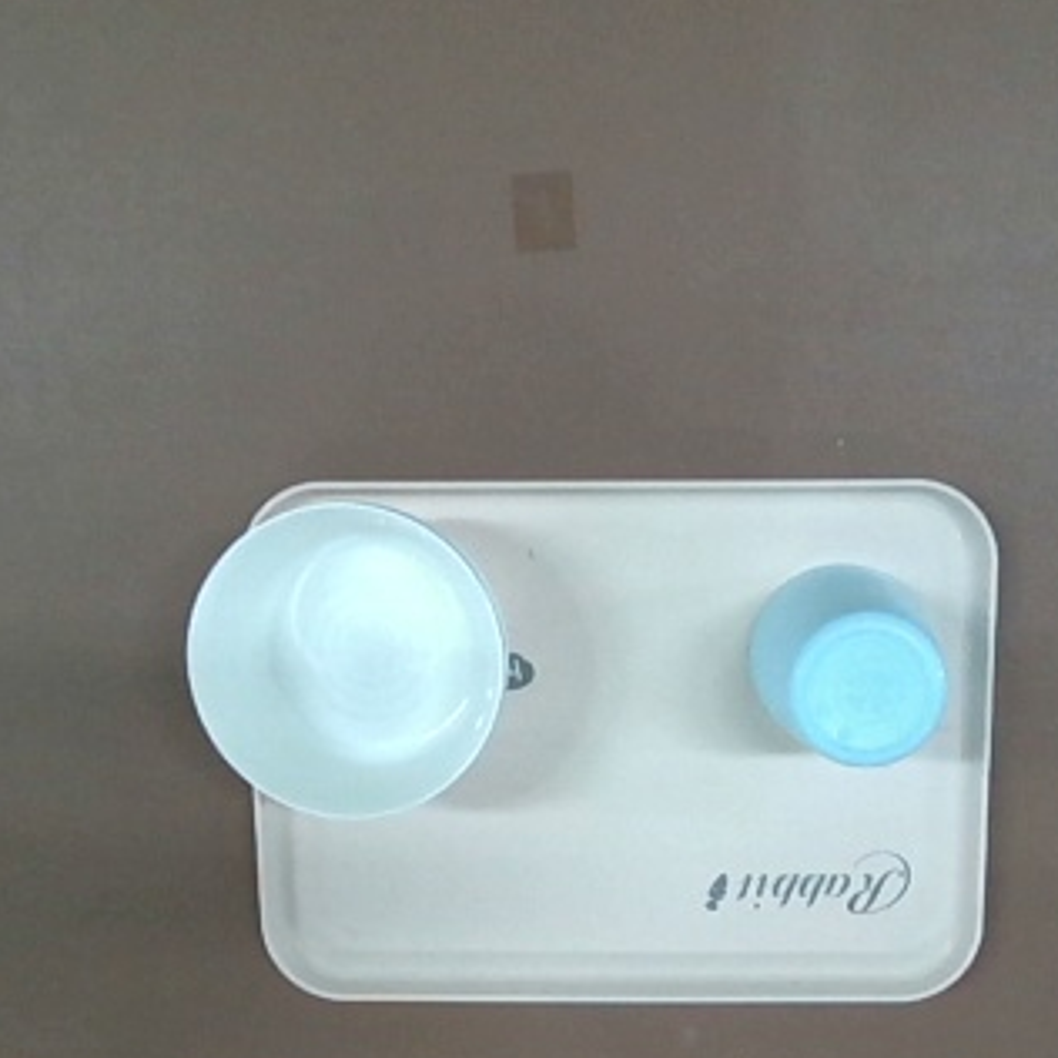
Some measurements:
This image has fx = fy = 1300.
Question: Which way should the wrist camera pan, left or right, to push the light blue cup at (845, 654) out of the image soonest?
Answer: Left.

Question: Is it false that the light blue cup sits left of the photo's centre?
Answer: Yes.

